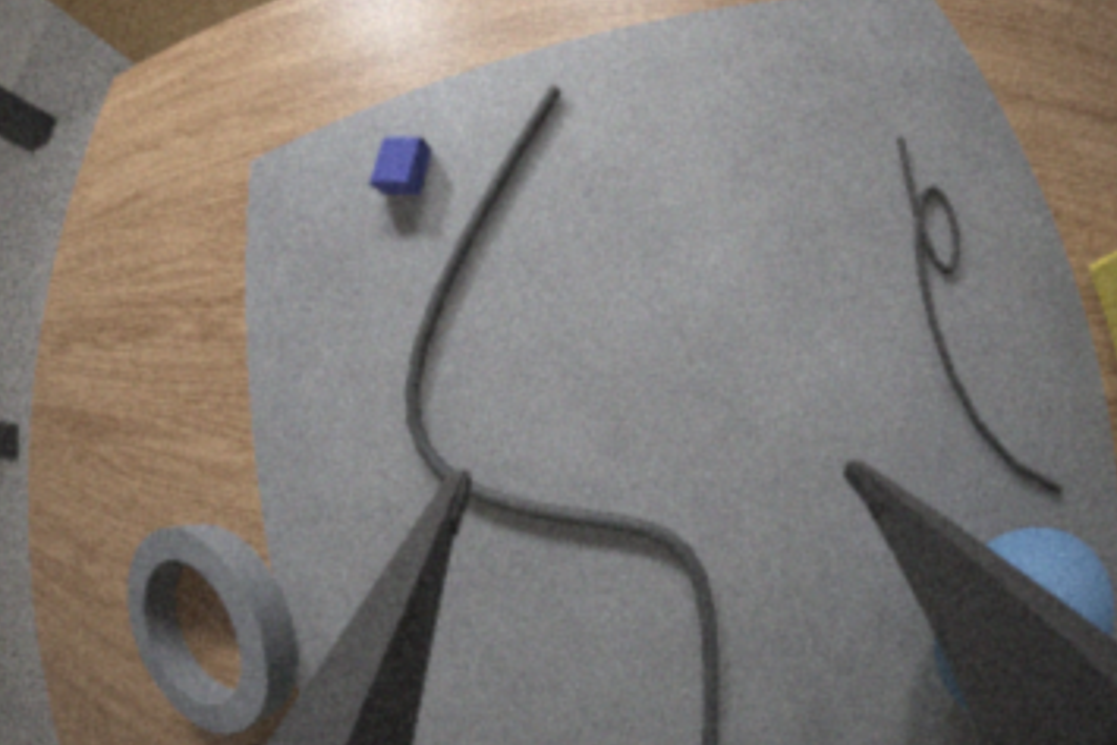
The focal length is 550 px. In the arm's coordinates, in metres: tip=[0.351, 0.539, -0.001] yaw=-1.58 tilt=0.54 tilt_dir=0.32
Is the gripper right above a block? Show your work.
Block: at (401, 165)
Spot straight below the gripper: (668, 468)
Error right in the image ≈ -0.109 m
Error up in the image ≈ 0.128 m
Image right, in the arm's axes = (cos(yaw), sin(yaw)) = (cos(-1.58), sin(-1.58)) = (-0.009, -1.000)
Image up, in the arm's axes = (-sin(yaw), cos(yaw)) = (1.000, -0.009)
Move = error right × image right + error up × image up = -0.109 × (-0.009, -1.000) + 0.128 × (1.000, -0.009) = (0.129, 0.108) m
New position = tip + move = (0.351, 0.539) + (0.129, 0.108) = (0.480, 0.647) m
Length of the move = √(0.129² + 0.108²) = 0.168 m
Lined up (within 0.02 m)? 0.168 ≥ 0.02, so no
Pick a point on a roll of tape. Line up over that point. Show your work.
Roll of tape: at (250, 611)
Spot straight below the gripper: (668, 468)
Error right in the image ≈ -0.172 m
Error up in the image ≈ -0.070 m
Image right, in the arm's axes = (cos(yaw), sin(yaw)) = (cos(-1.58), sin(-1.58)) = (-0.009, -1.000)
Image up, in the arm's axes = (-sin(yaw), cos(yaw)) = (1.000, -0.009)
Move = error right × image right + error up × image up = -0.172 × (-0.009, -1.000) + (-0.070) × (1.000, -0.009) = (-0.068, 0.173) m
New position = tip + move = (0.351, 0.539) + (-0.068, 0.173) = (0.283, 0.712) m
Length of the move = √((-0.068)² + 0.173²) = 0.186 m
Lined up before the move (within 0.02 m)? 0.186 ≥ 0.02, so no
